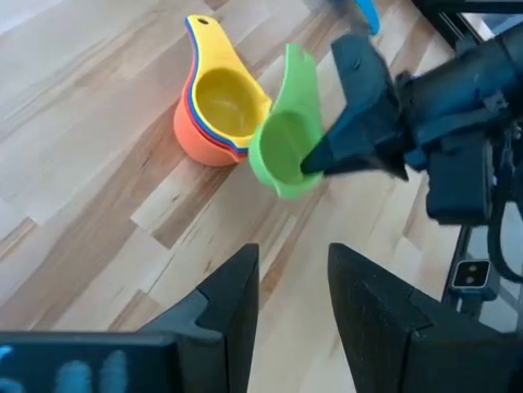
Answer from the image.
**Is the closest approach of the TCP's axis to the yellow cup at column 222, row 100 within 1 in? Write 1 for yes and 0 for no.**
0

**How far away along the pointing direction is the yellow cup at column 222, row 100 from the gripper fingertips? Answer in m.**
0.255 m.

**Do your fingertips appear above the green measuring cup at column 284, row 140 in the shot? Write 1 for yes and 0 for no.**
0.

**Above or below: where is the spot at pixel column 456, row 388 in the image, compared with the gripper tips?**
Below.

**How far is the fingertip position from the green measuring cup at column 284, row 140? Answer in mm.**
Roughly 195 mm.

